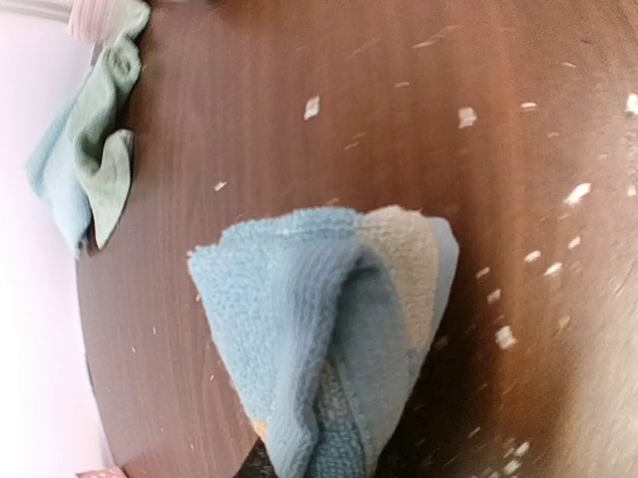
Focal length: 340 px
(1) For the log: distance between the surface at (x=113, y=134) and the surface at (x=483, y=301)?
(A) 1233 mm (B) 611 mm (C) 303 mm
Solution: (C) 303 mm
(2) Which of the surface at (x=113, y=134) and the surface at (x=93, y=248) is the camera farther from?
(A) the surface at (x=113, y=134) (B) the surface at (x=93, y=248)
Solution: (B) the surface at (x=93, y=248)
(3) Find the distance between the surface at (x=156, y=50) and the camera.
(A) 235 mm (B) 380 mm
Solution: (A) 235 mm
(4) Estimate the distance from the camera to the surface at (x=56, y=307).
(A) 291 mm (B) 438 mm
Solution: (B) 438 mm
(5) Checking: how far is the surface at (x=218, y=97) from my camera right now?
(A) 110 mm (B) 171 mm
Solution: (B) 171 mm
(6) Any idea how far the surface at (x=56, y=307) is from the surface at (x=218, y=97)?
(A) 300 mm (B) 516 mm (C) 174 mm
Solution: (B) 516 mm
(7) What's the depth of the surface at (x=483, y=301) in this frame?
(A) 186 mm (B) 94 mm (C) 371 mm (D) 738 mm
Solution: (B) 94 mm
